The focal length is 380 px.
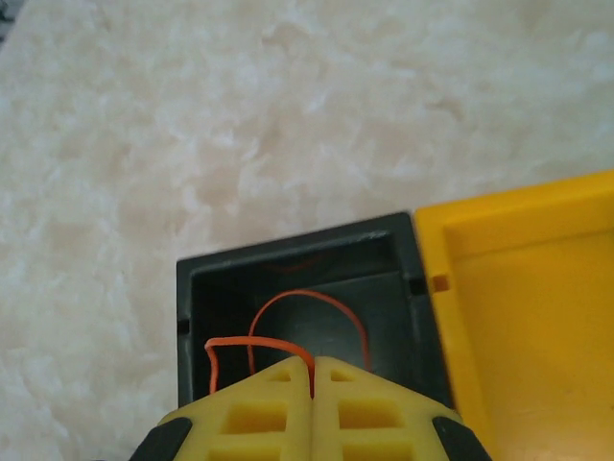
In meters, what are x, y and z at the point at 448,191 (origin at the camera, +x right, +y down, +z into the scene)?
(0.092, -0.028, 0.246)

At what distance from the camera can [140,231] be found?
306mm

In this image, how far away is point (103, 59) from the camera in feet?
1.25

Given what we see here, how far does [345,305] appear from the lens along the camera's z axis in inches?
9.44

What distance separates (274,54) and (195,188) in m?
0.13

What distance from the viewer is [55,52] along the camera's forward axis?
1.342ft

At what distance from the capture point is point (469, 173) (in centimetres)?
24.5

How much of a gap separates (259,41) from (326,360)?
0.32m

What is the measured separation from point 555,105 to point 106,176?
13.90 inches

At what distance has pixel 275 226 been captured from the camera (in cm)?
27.3

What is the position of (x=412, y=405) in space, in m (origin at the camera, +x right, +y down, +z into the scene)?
(0.019, 0.030, 0.067)

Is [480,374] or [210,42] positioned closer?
[480,374]

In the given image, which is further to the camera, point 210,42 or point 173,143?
point 210,42

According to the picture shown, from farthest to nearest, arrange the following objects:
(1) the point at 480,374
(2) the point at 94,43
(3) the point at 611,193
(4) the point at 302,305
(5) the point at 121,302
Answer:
(2) the point at 94,43 → (5) the point at 121,302 → (4) the point at 302,305 → (1) the point at 480,374 → (3) the point at 611,193

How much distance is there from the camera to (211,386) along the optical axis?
17.4cm

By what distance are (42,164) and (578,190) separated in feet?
1.40

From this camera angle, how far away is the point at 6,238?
1.140 ft

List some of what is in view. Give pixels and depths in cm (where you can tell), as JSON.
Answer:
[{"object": "orange wire", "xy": [326, 298]}, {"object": "black bin", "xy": [298, 244], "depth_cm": 18.1}, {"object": "yellow bin", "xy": [517, 207], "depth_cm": 15.8}]
